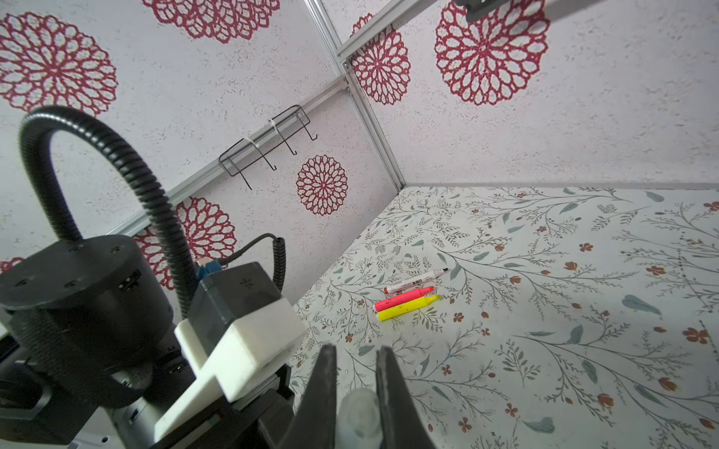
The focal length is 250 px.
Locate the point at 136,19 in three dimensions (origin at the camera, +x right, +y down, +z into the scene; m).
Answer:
(-0.441, -0.372, 0.500)

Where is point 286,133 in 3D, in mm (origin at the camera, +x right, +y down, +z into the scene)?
(-187, -209, 664)

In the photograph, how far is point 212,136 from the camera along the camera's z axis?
0.593 m

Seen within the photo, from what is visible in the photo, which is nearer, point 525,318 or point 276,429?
point 276,429

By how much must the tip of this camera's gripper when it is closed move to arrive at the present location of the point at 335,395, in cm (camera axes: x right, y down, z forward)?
(-0.5, -0.7, -2.9)

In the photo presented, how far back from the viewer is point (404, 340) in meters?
0.419

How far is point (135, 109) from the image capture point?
0.514 meters

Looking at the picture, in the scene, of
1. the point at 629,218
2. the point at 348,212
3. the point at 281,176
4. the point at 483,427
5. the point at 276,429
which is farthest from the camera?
the point at 348,212

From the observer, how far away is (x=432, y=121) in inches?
26.10

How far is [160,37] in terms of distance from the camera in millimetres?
523

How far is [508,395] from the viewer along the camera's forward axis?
296 millimetres

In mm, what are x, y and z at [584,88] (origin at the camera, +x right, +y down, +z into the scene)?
(377, -202, 416)

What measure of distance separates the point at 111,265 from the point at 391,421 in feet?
0.547

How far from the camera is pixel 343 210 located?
0.810m

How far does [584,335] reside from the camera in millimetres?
301

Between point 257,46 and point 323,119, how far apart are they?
0.228 meters

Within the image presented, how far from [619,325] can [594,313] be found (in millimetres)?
24

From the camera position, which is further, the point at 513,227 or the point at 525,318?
the point at 513,227

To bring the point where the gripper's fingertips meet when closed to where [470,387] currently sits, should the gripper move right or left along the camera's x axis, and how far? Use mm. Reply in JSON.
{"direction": "right", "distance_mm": 146}

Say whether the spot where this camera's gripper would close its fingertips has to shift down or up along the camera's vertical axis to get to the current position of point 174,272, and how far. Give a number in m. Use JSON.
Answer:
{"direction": "up", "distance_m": 0.026}

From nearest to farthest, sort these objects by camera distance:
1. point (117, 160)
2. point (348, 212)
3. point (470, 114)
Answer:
point (117, 160)
point (470, 114)
point (348, 212)

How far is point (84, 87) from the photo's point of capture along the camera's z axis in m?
0.471

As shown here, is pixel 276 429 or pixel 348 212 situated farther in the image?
pixel 348 212

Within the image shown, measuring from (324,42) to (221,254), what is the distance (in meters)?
0.612

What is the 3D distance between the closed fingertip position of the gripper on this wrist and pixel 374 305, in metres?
0.438

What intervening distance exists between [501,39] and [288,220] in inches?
23.95

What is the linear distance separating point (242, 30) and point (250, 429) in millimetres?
741
